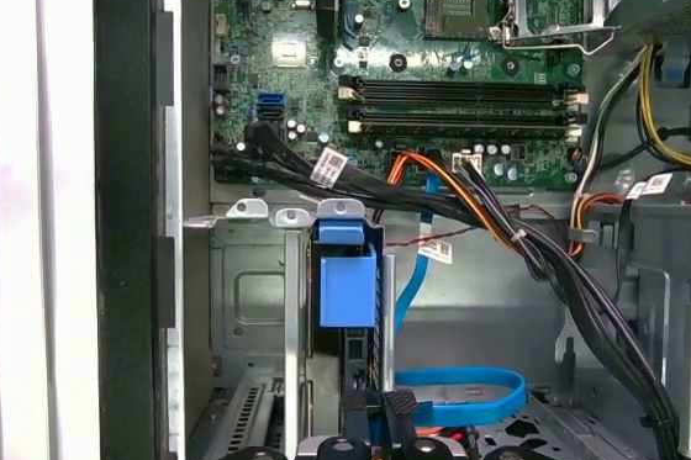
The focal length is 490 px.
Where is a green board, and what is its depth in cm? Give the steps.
Position in the image: (270, 49)
Opposite edges: (212, 50), (580, 57)
Apparent size = √((580 - 212)² + (57 - 50)²) = 368 px
Physical size ≈ 24.3 cm
Distance from the camera = focal length × physical size / apparent size = 490 × 24.3 / 368 = 32.4 cm
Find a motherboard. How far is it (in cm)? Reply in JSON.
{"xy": [355, 31], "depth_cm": 31.8}
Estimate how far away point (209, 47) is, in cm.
31.2
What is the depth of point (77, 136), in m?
0.161
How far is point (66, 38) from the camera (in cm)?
15.9
